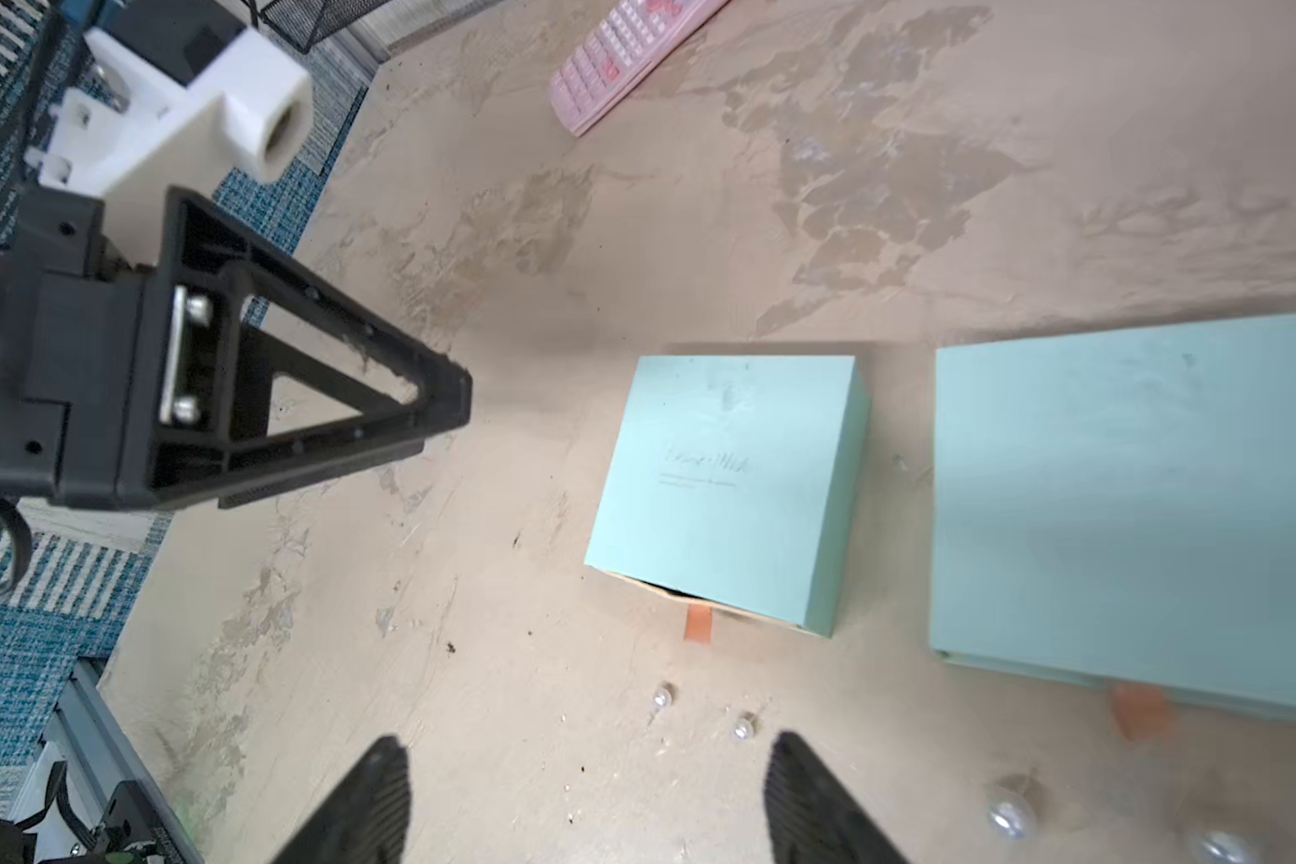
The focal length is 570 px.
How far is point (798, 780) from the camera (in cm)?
8.4
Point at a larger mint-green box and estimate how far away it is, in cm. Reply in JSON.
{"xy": [731, 485], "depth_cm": 22.6}
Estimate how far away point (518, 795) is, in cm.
26.5
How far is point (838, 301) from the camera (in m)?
0.260
